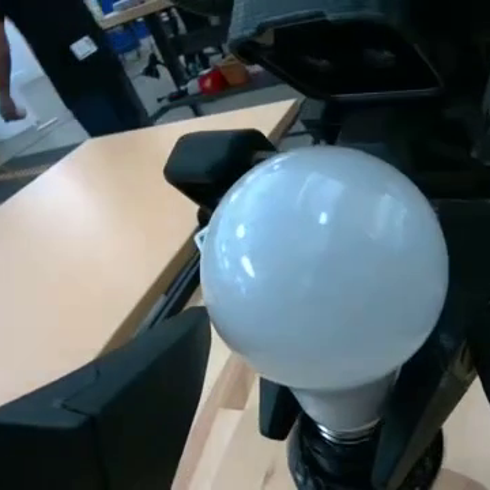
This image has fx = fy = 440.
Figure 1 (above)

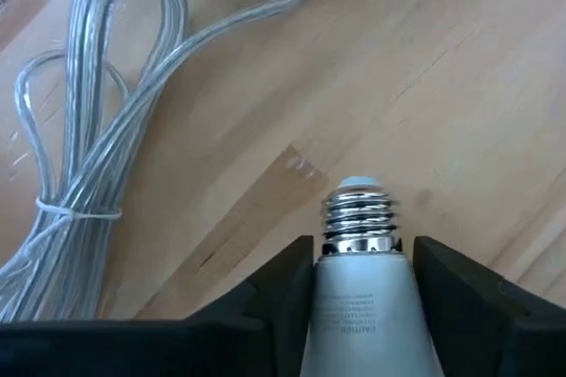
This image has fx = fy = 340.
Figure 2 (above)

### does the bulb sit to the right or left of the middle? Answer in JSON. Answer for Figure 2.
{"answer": "right"}

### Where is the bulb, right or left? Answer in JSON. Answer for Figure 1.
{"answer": "right"}

